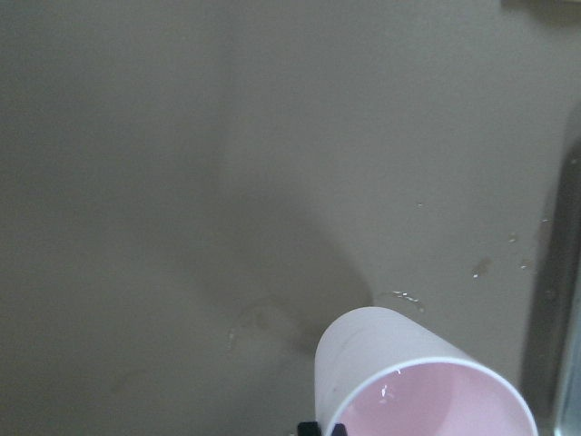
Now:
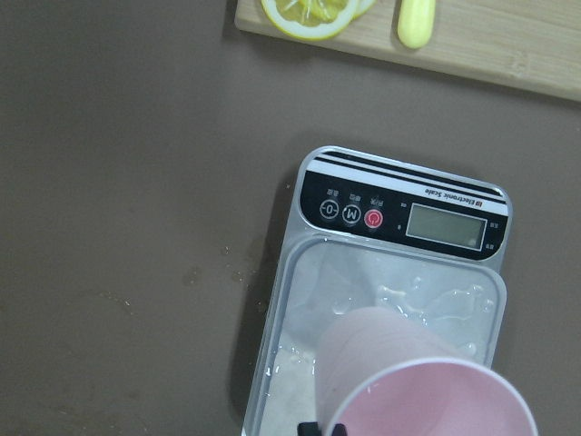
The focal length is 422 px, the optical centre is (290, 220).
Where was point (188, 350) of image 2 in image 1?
[482, 346]
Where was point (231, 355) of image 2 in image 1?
[524, 348]
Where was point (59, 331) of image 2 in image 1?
hidden
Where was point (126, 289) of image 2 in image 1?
[419, 287]
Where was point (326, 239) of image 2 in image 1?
out of view
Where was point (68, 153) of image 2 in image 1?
[355, 151]
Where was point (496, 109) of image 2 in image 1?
out of view
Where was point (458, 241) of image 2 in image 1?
out of view
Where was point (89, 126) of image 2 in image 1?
[374, 121]
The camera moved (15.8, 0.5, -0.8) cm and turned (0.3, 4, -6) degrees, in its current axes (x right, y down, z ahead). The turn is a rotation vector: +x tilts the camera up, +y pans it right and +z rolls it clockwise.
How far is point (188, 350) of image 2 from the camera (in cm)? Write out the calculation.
Match in image 1: (482, 346)
Lens distortion: small
Without the rotation = (482, 346) rotated by (-0.3, -4, 6) degrees = (434, 362)
Parallax in x = 434 - 188 = 246 px
Pixels from centre = 434 - 290 = 144 px
Depth = (focal length × move right - pixels from centre × move ahead) / parallax = (422 × 15.8 - 144 × (-0.8)) / 246 = (6667.6 - (-115.2)) / 246 = 6782.8 / 246 = 27.6 cm
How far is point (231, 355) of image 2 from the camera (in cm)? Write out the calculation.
Match in image 1: (524, 348)
Lens distortion: small
Without the rotation = (524, 348) rotated by (-0.3, -4, 6) degrees = (473, 368)
Parallax in x = 473 - 231 = 242 px
Pixels from centre = 473 - 290 = 183 px
Depth = (focal length × move right - pixels from centre × move ahead) / parallax = (422 × 15.8 - 183 × (-0.8)) / 242 = (6667.6 - (-146.4)) / 242 = 6814 / 242 = 28.2 cm
